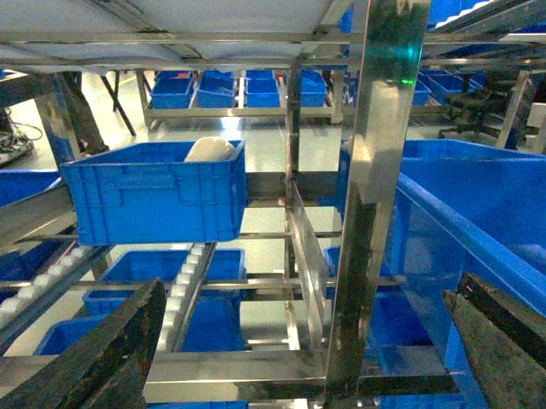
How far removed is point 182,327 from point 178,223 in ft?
0.745

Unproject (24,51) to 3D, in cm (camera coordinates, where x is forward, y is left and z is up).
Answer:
(52.3, 38.6, 24.7)

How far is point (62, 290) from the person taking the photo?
58.4 centimetres

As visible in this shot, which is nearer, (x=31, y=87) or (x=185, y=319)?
(x=185, y=319)

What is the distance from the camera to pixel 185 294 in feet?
1.770

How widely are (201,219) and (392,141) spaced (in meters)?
0.476

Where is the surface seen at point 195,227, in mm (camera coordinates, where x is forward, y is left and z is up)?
(665, 163, -24)

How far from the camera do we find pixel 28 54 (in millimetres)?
546

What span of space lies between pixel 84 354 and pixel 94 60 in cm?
69.7

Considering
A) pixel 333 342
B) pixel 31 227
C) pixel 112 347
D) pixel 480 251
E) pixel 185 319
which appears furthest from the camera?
pixel 31 227

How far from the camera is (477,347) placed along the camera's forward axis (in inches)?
3.63

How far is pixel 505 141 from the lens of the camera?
998 mm

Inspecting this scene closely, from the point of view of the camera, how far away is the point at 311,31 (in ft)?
1.424

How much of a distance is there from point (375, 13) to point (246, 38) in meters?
0.278

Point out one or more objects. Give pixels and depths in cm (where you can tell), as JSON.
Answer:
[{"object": "smaller blue crate", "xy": [158, 192], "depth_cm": 63.3}, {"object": "steel post", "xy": [368, 213]}, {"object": "roller rails", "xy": [184, 286], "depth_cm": 55.2}]

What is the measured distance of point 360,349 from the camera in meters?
0.350

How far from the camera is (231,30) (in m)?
0.425

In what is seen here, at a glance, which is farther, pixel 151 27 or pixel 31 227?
pixel 31 227
